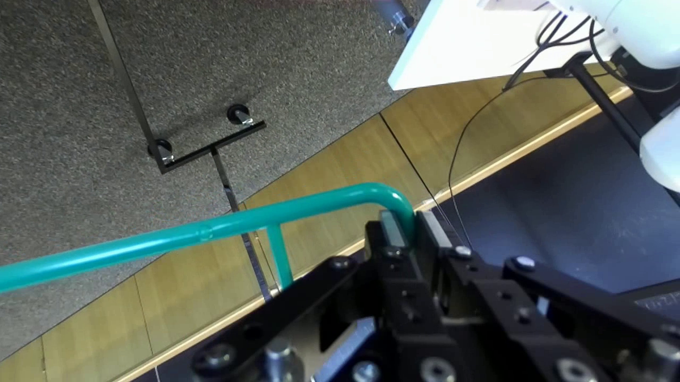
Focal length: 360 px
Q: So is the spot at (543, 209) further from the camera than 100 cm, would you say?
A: Yes.
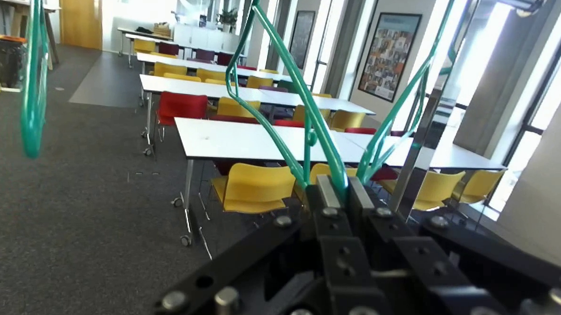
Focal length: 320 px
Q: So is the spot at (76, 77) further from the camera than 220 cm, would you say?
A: Yes.
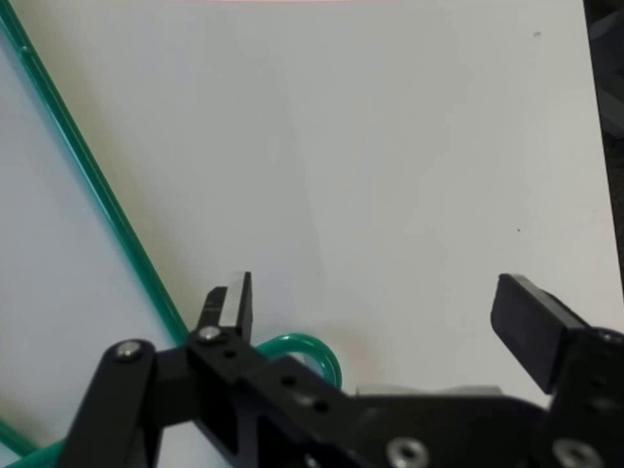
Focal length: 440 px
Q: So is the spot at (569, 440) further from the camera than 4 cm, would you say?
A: Yes.
